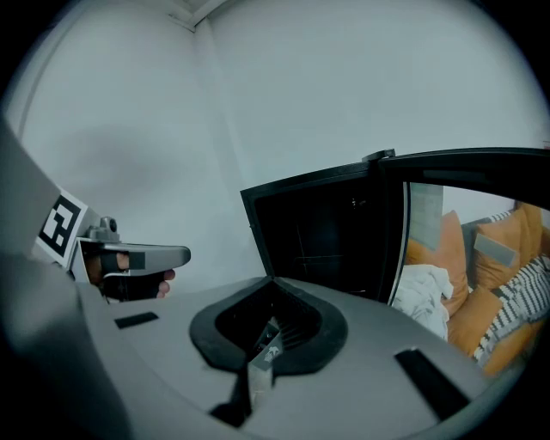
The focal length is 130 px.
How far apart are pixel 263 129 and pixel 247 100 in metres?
0.21

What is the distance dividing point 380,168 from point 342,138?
40.4cm

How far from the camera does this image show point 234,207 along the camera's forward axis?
2.508 feet

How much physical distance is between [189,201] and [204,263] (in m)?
0.31

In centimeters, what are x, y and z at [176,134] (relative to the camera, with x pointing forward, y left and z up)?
(48.6, 47.9, 40.4)

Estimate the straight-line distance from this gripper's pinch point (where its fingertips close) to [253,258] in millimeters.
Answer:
770

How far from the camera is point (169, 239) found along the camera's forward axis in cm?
44.3

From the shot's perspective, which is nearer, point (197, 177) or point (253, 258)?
point (197, 177)

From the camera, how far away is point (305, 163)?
588mm

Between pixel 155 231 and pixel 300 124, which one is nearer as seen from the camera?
pixel 155 231

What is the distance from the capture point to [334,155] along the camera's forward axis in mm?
526

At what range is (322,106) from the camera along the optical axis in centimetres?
46.6

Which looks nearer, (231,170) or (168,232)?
(168,232)

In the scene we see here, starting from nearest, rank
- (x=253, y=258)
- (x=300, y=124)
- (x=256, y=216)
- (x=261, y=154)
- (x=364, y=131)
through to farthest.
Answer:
(x=256, y=216) < (x=364, y=131) < (x=300, y=124) < (x=261, y=154) < (x=253, y=258)

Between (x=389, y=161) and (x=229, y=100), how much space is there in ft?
2.83

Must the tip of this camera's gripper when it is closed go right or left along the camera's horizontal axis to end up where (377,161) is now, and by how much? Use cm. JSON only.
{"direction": "right", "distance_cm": 21.6}

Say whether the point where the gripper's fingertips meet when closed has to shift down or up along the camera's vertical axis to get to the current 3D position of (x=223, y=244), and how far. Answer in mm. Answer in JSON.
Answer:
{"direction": "down", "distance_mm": 105}

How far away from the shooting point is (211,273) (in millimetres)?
597

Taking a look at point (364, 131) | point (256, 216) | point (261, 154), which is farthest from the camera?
point (261, 154)

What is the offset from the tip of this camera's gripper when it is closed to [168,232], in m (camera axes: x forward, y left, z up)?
(0.334, 0.424, -0.013)

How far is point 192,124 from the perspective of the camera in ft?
1.86

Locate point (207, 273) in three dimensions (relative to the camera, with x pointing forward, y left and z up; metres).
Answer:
(0.576, 0.332, -0.287)

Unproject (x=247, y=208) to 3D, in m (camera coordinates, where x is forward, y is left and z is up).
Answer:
(0.370, 0.078, 0.023)

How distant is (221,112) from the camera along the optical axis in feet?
2.03

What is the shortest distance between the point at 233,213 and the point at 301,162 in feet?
1.60

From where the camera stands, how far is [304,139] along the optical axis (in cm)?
55.0

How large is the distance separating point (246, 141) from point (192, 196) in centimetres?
41.0
